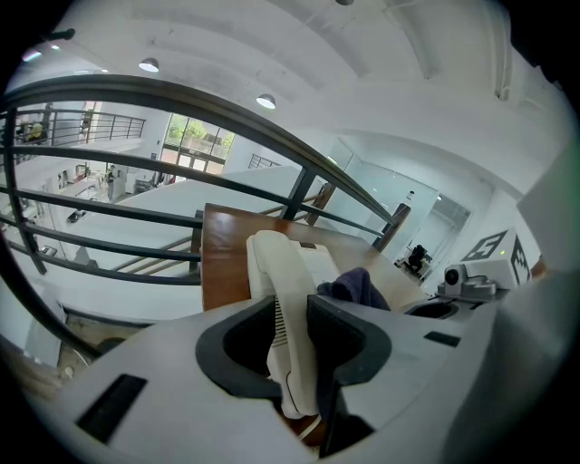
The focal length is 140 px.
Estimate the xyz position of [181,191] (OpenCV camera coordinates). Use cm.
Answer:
(-152.8, -57.5, 161.4)

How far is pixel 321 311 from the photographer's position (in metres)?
0.09

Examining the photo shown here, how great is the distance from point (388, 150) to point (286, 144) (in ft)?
12.93

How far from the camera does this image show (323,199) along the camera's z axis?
2.98 m

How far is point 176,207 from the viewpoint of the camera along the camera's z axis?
165.2 cm

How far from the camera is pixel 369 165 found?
13.408ft

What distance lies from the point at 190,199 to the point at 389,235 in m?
2.75

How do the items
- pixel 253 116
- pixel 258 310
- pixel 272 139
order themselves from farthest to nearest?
pixel 272 139 > pixel 253 116 > pixel 258 310

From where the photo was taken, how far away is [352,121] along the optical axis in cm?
252.1

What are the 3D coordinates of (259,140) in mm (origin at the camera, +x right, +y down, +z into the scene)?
(-92, -281, 373)

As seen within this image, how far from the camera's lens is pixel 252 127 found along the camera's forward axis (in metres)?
0.33

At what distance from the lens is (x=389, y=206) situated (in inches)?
138.05

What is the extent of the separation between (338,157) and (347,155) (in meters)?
0.40

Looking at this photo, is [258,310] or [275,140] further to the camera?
[275,140]

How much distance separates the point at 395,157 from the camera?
9.328ft

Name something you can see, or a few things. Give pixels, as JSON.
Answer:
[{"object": "dark metal railing", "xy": [180, 97]}, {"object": "white handset", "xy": [275, 281]}]

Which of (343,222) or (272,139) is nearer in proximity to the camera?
(272,139)

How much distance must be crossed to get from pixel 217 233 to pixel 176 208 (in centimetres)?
206.4
